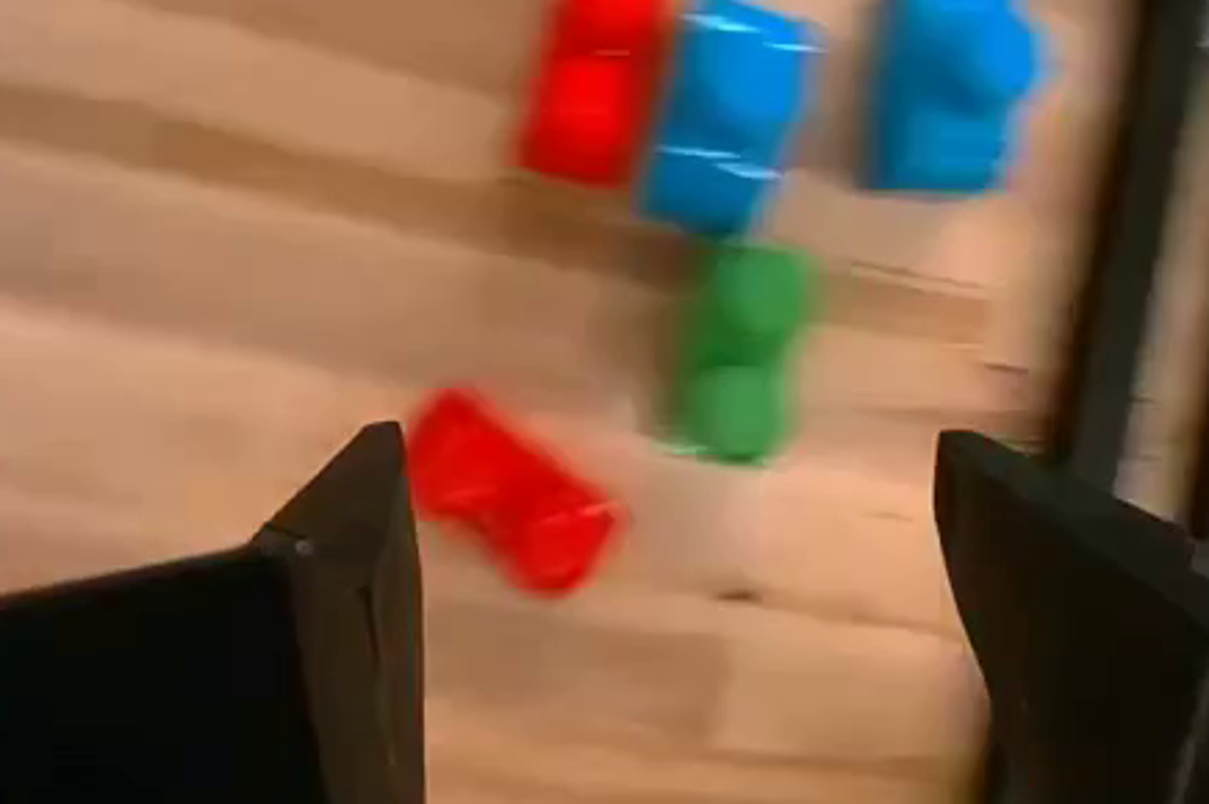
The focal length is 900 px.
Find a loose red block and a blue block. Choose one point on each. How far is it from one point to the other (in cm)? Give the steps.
Loose red block: pixel (506, 492), depth ~ 24.2 cm
Blue block: pixel (725, 112), depth ~ 22.2 cm
Offset across the image ~ 11.4 cm
Depth offset = 24.2 - 22.2 = 2.0 cm
Total distance = sqrt(offset across the image**2 + depth offset**2) = sqrt(11.4**2 + 2.0**2) = 11.6 cm
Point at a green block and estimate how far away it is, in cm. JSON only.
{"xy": [738, 353], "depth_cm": 24.3}
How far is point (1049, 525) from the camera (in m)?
0.078
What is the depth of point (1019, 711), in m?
0.085
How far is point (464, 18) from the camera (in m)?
0.261
